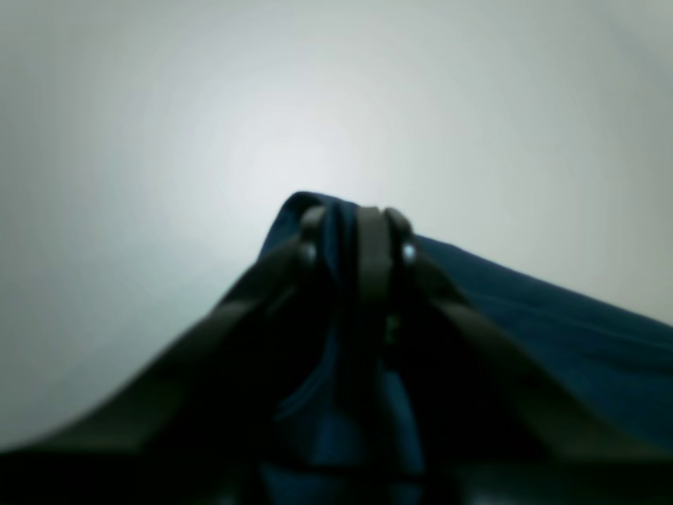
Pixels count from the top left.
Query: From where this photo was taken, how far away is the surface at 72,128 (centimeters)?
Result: 13.5 cm
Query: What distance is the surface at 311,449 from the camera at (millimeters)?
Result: 119 mm
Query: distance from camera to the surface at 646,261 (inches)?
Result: 6.6 in
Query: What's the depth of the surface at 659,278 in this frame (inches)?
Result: 6.6 in
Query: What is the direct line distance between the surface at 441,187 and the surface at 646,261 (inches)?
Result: 4.0 in
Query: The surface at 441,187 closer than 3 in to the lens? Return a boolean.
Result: false
